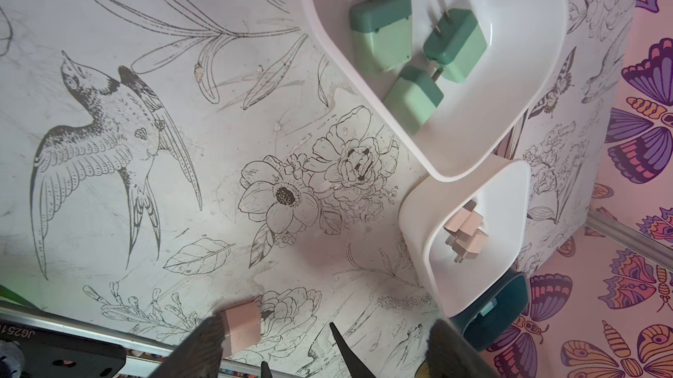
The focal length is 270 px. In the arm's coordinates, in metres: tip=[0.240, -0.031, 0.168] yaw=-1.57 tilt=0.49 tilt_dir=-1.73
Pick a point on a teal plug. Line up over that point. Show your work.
Teal plug: at (455, 46)
Spot straight below the gripper: (232, 150)
Gap right in the image ~ 0.192 m
Gap up in the image ~ 0.062 m
Image right, in the arm's axes = (cos(yaw), sin(yaw)) = (cos(-1.57), sin(-1.57)) = (0.001, -1.000)
Image up, in the arm's axes = (-sin(yaw), cos(yaw)) = (1.000, 0.001)
Move = gap right * image right + gap up * image up = 0.192 * (0.001, -1.000) + 0.062 * (1.000, 0.001) = (0.062, -0.192) m
Target = tip + move = (0.240, -0.031) + (0.062, -0.192) = (0.302, -0.223) m
Distance to move = sqrt(0.062**2 + (-0.192)**2) = 0.202 m
Lined up already (within 0.02 m)? 0.202 >= 0.02, so no
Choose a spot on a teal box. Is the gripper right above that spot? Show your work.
Teal box: at (411, 100)
Spot straight below the gripper: (232, 150)
Gap right in the image ~ 0.153 m
Gap up in the image ~ 0.023 m
Image right, in the arm's axes = (cos(yaw), sin(yaw)) = (cos(-1.57), sin(-1.57)) = (0.001, -1.000)
Image up, in the arm's axes = (-sin(yaw), cos(yaw)) = (1.000, 0.001)
Move = gap right * image right + gap up * image up = 0.153 * (0.001, -1.000) + 0.023 * (1.000, 0.001) = (0.023, -0.153) m
Target = tip + move = (0.240, -0.031) + (0.023, -0.153) = (0.263, -0.184) m
Distance to move = sqrt(0.023**2 + (-0.153)**2) = 0.155 m
Lined up (within 0.02 m)? 0.155 >= 0.02, so no
